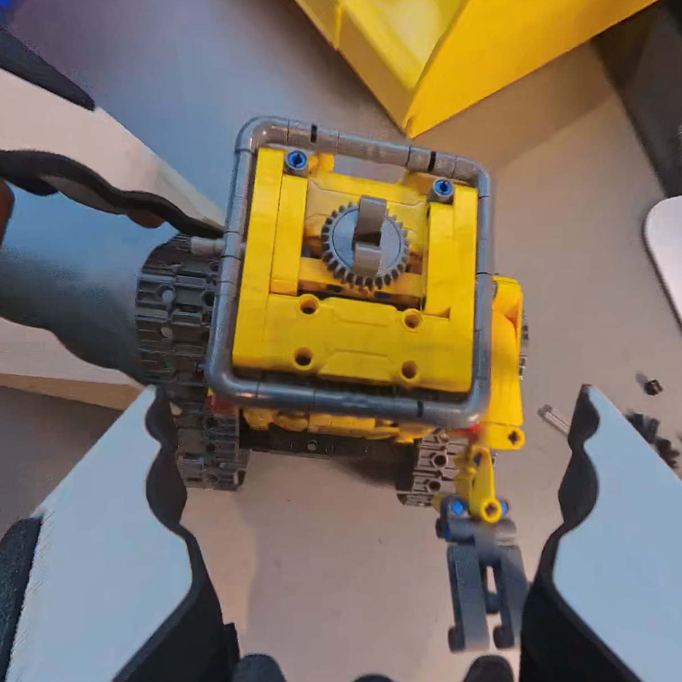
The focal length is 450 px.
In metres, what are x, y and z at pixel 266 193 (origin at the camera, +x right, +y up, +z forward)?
(-0.022, 0.042, 0.151)

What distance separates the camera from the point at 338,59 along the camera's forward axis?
331mm

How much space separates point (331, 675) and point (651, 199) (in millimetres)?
364

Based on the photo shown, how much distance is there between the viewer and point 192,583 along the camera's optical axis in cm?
6.6

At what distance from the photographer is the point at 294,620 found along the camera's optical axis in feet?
0.676

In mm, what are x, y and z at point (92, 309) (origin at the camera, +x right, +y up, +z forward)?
(-128, 11, 255)

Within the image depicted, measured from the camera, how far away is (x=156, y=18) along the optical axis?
1.064 feet

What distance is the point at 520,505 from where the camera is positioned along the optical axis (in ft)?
0.773

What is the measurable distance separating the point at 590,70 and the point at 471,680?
0.417 m

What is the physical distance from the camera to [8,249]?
262mm

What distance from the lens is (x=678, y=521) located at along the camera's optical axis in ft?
0.237

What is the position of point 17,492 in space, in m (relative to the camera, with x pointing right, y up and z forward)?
(-0.153, -0.076, 0.219)

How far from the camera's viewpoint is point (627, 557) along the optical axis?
6.6 centimetres

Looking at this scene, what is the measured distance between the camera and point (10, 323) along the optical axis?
0.502ft

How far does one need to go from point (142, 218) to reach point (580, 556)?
204 mm

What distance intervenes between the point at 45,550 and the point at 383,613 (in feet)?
0.613
